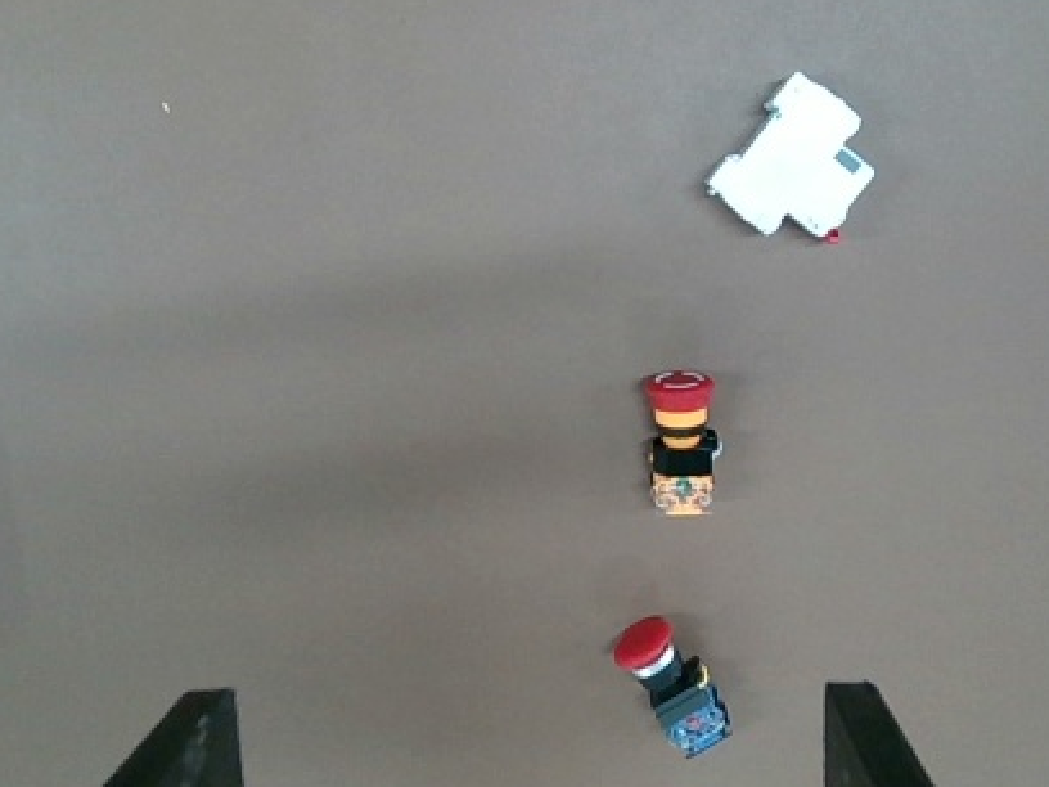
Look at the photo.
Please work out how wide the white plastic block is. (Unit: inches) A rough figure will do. ~3 inches
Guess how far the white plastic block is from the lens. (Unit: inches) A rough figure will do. ~20 inches
